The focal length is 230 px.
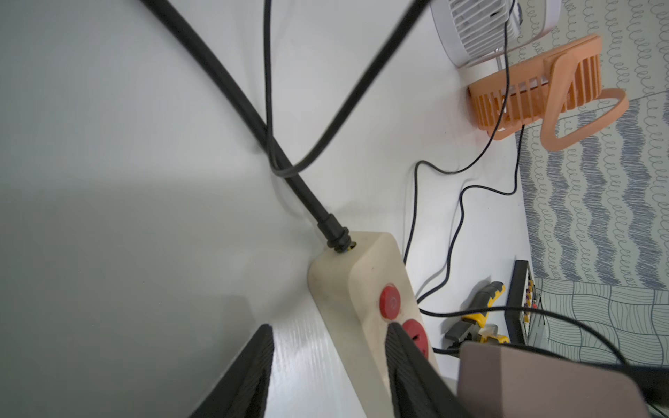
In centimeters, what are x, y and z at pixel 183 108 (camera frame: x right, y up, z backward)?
(-5.6, 3.4, -9.0)

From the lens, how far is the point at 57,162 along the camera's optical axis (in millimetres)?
67

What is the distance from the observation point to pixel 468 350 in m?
0.09

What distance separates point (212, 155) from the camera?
0.313ft

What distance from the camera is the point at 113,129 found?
7.6cm

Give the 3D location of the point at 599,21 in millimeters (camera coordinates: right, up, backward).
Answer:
(558, 353, -485)

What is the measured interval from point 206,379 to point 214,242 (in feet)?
0.16

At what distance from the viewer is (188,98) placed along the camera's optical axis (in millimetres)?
91

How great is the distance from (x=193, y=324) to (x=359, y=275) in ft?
0.23

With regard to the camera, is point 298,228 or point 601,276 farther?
point 601,276

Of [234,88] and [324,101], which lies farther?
[324,101]

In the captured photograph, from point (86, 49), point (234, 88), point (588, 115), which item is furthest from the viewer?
point (588, 115)

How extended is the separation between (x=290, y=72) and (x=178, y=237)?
0.308ft

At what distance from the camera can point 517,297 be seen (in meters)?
0.39

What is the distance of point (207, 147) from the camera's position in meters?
0.09

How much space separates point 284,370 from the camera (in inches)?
4.27

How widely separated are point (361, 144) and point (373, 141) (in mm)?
15
